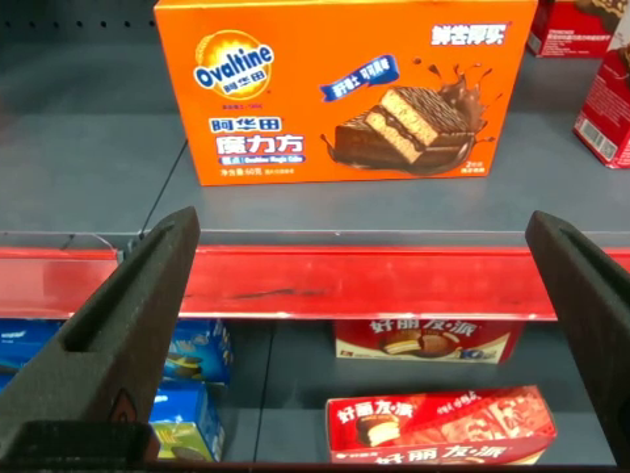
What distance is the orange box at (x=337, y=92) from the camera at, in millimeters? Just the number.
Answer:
223
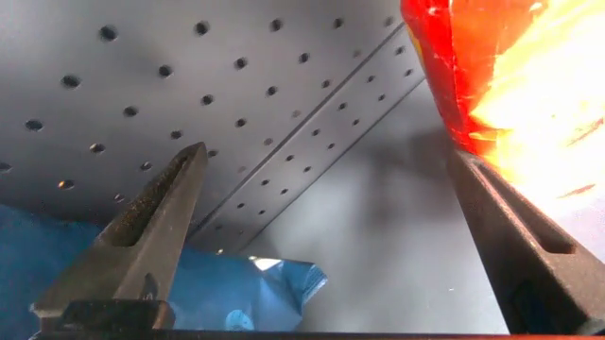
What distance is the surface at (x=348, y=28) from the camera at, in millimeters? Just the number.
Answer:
163
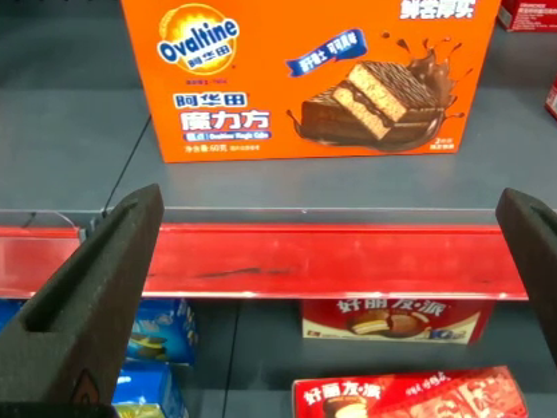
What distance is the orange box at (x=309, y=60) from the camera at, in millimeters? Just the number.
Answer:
222
